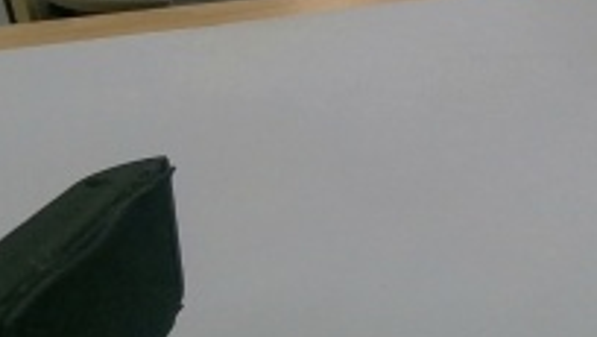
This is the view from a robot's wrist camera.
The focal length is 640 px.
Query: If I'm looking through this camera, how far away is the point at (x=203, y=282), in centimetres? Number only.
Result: 23.9
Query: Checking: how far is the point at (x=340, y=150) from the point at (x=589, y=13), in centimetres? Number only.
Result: 27.4
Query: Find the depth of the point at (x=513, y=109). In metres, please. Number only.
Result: 0.336
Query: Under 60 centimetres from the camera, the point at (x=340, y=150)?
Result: yes
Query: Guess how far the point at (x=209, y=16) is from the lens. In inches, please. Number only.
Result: 19.6
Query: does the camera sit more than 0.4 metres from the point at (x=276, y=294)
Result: no
